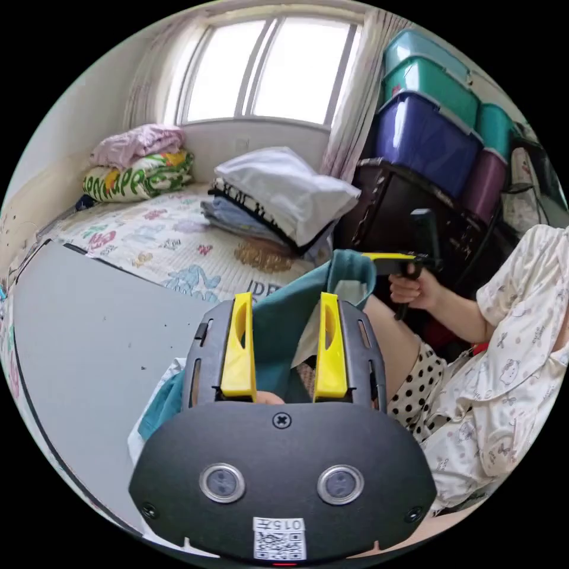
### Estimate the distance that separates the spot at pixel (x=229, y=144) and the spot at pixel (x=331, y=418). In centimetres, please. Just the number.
196.8

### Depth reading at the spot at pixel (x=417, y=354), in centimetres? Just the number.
36.9

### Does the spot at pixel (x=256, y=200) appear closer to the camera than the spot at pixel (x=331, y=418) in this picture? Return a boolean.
False

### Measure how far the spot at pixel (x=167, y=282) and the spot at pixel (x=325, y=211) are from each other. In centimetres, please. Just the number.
57.9

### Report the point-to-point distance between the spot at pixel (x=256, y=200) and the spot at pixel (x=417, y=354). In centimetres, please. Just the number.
73.6

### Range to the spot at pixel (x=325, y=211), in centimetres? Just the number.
56.5

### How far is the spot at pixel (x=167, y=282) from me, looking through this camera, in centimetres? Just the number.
40.9

